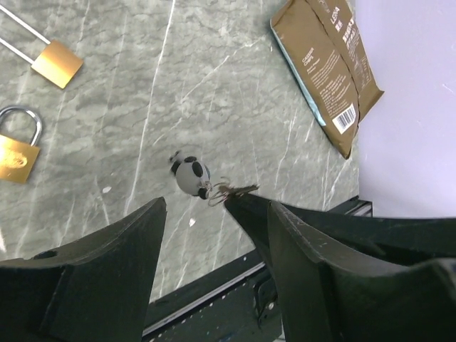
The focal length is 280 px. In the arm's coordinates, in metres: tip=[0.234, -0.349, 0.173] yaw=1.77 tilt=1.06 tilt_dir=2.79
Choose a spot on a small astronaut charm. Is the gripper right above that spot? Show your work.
Small astronaut charm: at (194, 170)
Going straight down, the gripper lands at: (110, 184)
Error right in the picture ≈ 0.020 m
Error up in the picture ≈ 0.016 m
Picture right, in the arm's axes = (cos(yaw), sin(yaw)) = (cos(1.77), sin(1.77)) = (-0.198, 0.980)
Picture up, in the arm's axes = (-sin(yaw), cos(yaw)) = (-0.980, -0.198)
Move = error right × picture right + error up × picture up = 0.020 × (-0.198, 0.980) + 0.016 × (-0.980, -0.198) = (-0.020, 0.016) m
Goal = tip + move = (0.234, -0.349) + (-0.020, 0.016) = (0.214, -0.333) m
Distance to move = √((-0.020)² + 0.016²) = 0.026 m
Lined up (within 0.02 m)? 0.026 ≥ 0.02, so no
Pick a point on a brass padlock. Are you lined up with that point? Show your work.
Brass padlock: at (18, 154)
Going straight down, the gripper lands at: (110, 184)
Error right in the picture ≈ -0.073 m
Error up in the picture ≈ 0.027 m
Picture right, in the arm's axes = (cos(yaw), sin(yaw)) = (cos(1.77), sin(1.77)) = (-0.198, 0.980)
Picture up, in the arm's axes = (-sin(yaw), cos(yaw)) = (-0.980, -0.198)
Move = error right × picture right + error up × picture up = -0.073 × (-0.198, 0.980) + 0.027 × (-0.980, -0.198) = (-0.012, -0.077) m
Goal = tip + move = (0.234, -0.349) + (-0.012, -0.077) = (0.222, -0.426) m
Distance to move = √((-0.012)² + (-0.077)²) = 0.078 m
Lined up (within 0.02 m)? 0.078 ≥ 0.02, so no
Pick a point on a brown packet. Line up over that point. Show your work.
Brown packet: at (317, 35)
Going straight down, the gripper lands at: (110, 184)
Error right in the picture ≈ 0.286 m
Error up in the picture ≈ 0.211 m
Picture right, in the arm's axes = (cos(yaw), sin(yaw)) = (cos(1.77), sin(1.77)) = (-0.198, 0.980)
Picture up, in the arm's axes = (-sin(yaw), cos(yaw)) = (-0.980, -0.198)
Move = error right × picture right + error up × picture up = 0.286 × (-0.198, 0.980) + 0.211 × (-0.980, -0.198) = (-0.263, 0.239) m
Goal = tip + move = (0.234, -0.349) + (-0.263, 0.239) = (-0.029, -0.110) m
Distance to move = √((-0.263)² + 0.239²) = 0.355 m
Lined up already (within 0.02 m)? 0.355 ≥ 0.02, so no
